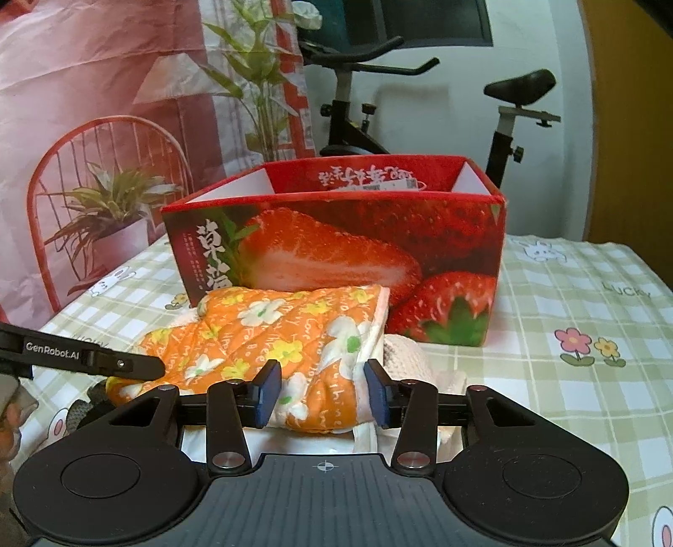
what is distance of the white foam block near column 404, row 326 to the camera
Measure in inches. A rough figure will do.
White foam block not found
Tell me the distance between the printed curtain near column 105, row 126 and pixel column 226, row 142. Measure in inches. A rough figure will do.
14 inches
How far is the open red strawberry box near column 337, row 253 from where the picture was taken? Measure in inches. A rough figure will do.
9 inches
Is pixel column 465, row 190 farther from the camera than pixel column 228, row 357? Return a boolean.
True
